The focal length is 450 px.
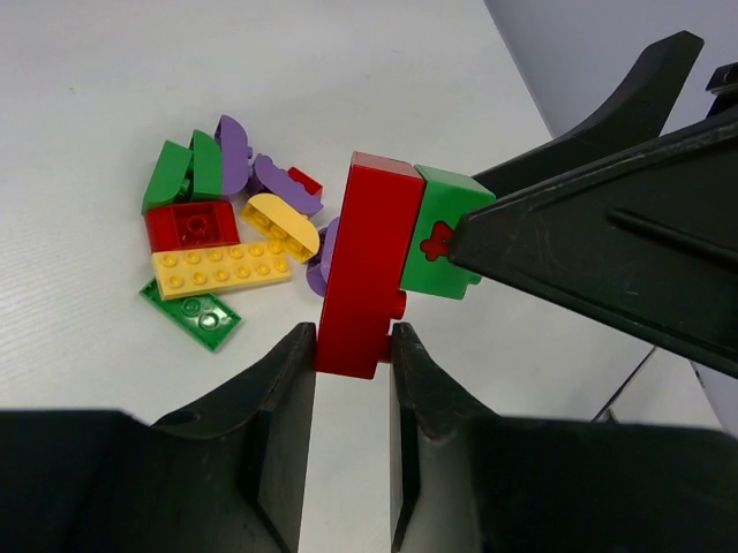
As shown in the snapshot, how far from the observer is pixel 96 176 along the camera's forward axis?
309mm

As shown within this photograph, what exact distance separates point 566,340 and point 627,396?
4.60 inches

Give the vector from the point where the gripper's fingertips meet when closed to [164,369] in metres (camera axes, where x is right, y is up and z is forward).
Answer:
(-0.131, -0.041, 0.156)

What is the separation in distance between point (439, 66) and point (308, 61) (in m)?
0.161

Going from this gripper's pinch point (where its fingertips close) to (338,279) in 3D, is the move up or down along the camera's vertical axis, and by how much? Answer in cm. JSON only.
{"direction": "up", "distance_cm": 1.8}

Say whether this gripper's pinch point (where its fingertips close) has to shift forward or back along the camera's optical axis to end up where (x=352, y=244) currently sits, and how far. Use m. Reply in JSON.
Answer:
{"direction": "back", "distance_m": 0.028}

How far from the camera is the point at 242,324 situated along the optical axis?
1.105ft

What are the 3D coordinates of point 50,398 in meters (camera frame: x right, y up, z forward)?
(-0.193, -0.070, 0.272)

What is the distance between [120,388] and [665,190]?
0.310 meters

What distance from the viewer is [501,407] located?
0.439 m

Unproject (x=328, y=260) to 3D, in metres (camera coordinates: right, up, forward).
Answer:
(-0.028, 0.017, 0.345)

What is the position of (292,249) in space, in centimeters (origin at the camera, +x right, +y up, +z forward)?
(-5.8, 2.7, 35.8)

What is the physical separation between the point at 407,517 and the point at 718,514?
0.155ft

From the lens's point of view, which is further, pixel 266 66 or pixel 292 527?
pixel 266 66

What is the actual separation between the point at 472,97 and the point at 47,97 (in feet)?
1.321

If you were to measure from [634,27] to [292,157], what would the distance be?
416 millimetres

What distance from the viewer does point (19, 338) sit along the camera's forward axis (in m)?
0.271

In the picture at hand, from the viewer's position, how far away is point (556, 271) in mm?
101

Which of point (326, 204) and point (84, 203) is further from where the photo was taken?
point (326, 204)

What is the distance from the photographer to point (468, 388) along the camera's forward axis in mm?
424

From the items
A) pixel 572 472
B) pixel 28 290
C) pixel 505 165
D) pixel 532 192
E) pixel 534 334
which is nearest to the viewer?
pixel 572 472

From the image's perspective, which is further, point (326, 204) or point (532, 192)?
point (326, 204)

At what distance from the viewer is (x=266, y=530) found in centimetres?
7.8

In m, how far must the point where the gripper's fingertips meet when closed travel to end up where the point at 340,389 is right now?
0.225

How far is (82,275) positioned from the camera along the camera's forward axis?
0.293 meters

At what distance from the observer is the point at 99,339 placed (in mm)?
291

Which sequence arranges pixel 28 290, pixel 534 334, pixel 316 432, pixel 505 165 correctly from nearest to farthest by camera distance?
1. pixel 505 165
2. pixel 28 290
3. pixel 316 432
4. pixel 534 334
